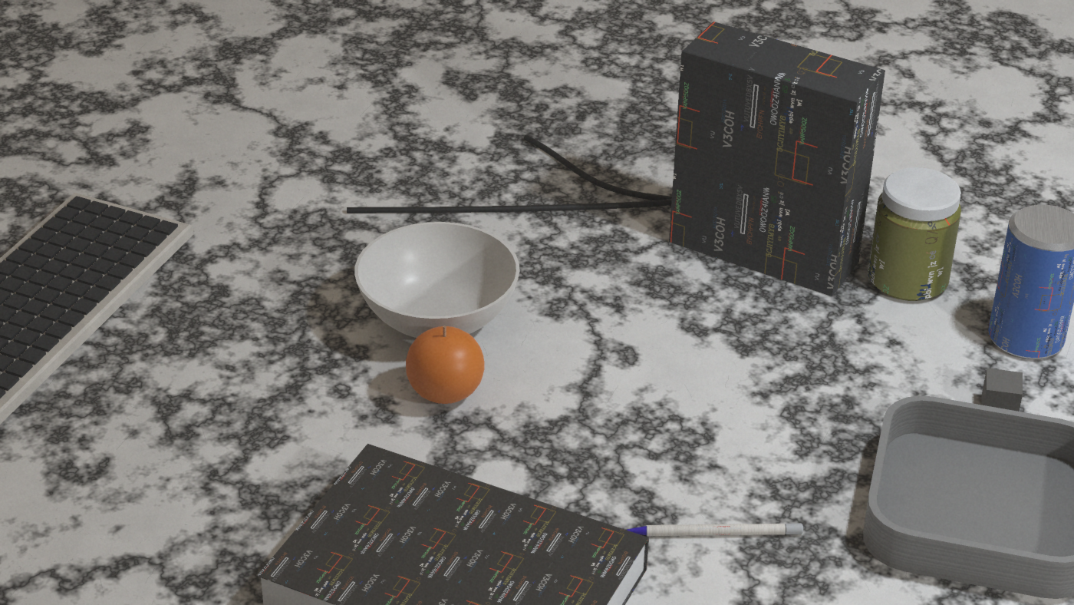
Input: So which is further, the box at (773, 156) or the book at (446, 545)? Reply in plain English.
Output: I think the box.
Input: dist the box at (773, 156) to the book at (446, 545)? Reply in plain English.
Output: It comes to 0.49m.
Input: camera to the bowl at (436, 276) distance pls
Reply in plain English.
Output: It's 1.78m away.
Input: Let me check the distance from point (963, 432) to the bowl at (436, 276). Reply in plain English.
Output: Approximately 0.48m.
